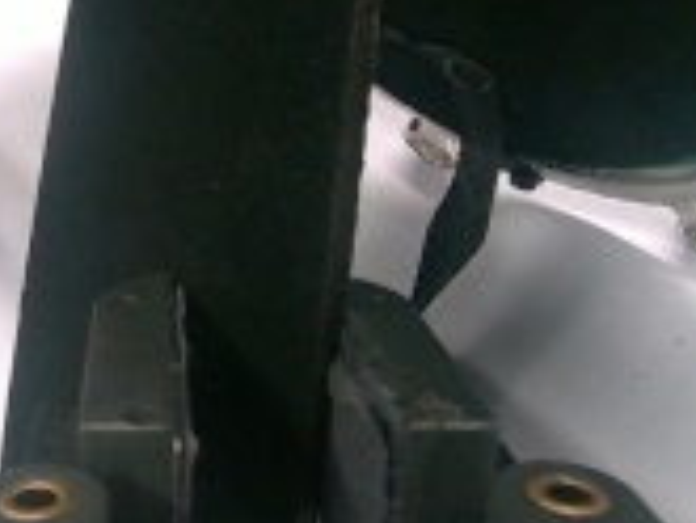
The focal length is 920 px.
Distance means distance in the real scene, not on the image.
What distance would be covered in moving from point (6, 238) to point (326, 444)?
0.512ft

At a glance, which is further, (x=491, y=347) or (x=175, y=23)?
(x=491, y=347)

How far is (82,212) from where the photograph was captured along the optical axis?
11.2 centimetres

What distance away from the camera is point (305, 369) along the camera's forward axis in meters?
0.084

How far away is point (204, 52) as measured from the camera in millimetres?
92

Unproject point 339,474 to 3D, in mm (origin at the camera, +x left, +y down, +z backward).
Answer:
(1, 19, -82)

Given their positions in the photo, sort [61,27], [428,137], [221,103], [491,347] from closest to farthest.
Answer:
[221,103] < [491,347] < [428,137] < [61,27]

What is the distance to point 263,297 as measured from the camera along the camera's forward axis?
0.287 feet

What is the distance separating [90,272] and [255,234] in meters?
0.033

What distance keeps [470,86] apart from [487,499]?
8.6 centimetres

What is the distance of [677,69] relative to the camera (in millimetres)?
129

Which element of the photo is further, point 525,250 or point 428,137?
point 428,137

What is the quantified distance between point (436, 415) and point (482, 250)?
0.365 ft

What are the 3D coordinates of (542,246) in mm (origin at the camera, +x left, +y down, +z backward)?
(-34, -3, -178)

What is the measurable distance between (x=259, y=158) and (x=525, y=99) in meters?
0.072

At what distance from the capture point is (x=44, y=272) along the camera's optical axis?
0.123 m

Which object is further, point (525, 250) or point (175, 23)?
point (525, 250)

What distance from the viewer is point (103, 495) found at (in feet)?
0.209

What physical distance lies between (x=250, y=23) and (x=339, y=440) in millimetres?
40

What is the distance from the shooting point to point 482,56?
0.153 m

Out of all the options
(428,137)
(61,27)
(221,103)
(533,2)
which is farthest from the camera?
(61,27)

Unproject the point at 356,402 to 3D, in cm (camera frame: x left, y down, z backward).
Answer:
(0.0, 1.2, -7.8)

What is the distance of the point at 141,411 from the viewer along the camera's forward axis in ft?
0.231
